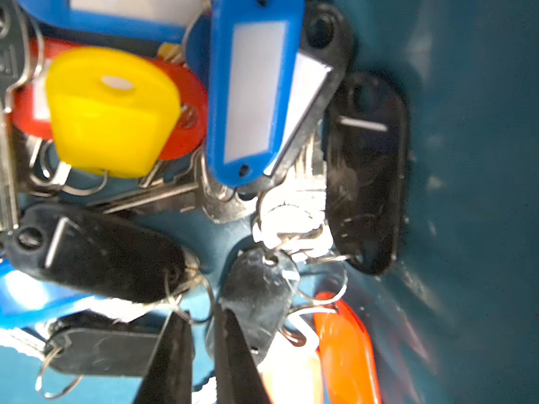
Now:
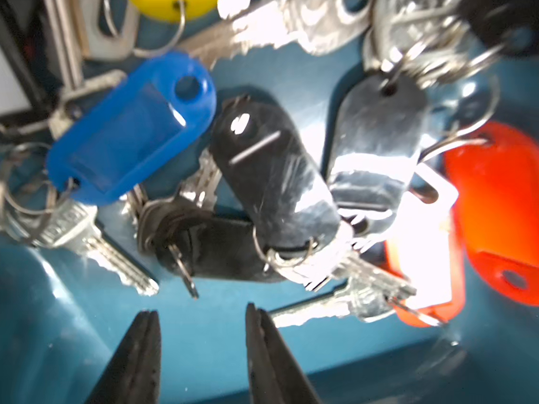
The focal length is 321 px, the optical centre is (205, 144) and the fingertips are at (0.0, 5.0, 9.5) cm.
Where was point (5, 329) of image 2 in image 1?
out of view
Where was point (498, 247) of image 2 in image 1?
[344, 394]
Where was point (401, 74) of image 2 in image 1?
[279, 251]
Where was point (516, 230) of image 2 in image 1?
[354, 385]
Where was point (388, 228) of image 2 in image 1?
[260, 363]
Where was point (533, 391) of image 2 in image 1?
out of view
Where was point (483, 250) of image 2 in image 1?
[336, 394]
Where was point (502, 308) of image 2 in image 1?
out of view
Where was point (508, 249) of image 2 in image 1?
[351, 398]
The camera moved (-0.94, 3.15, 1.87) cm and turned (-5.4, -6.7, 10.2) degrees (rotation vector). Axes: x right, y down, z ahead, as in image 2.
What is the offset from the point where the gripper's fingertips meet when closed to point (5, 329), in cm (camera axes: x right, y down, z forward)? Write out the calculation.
Match in image 1: out of view, so can't triangulate
Depth by eye: about 9.3 cm
Right of the camera: about -5.8 cm
Down from the camera: about 5.0 cm
Offset = (right, down, depth) - fingertips = (-5.8, 5.0, 9.3) - (0.0, 5.0, 9.5) = (-5.8, 0.0, -0.2) cm
Between the fingers? no
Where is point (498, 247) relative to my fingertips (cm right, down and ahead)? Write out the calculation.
Match in image 1: (344, 394)
Lens distortion: small, but non-square pixels can throw off triangulation
Depth by eye: about 8.6 cm
Right of the camera: about 7.9 cm
Down from the camera: about 2.6 cm
Offset = (right, down, depth) - fingertips = (7.9, 2.6, 8.6) - (0.0, 5.0, 9.5) = (7.9, -2.4, -0.9) cm
Between the fingers? no
